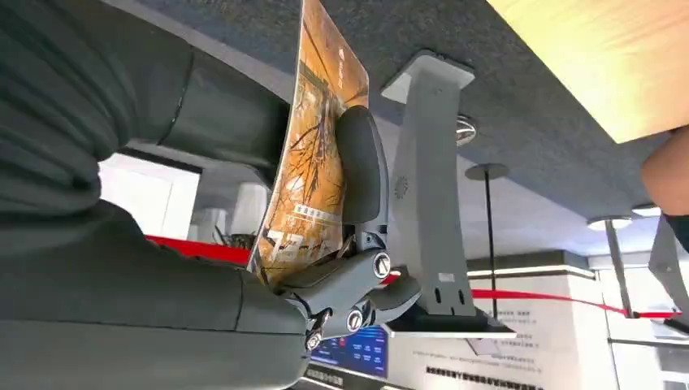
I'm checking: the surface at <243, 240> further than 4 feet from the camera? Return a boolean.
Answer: true
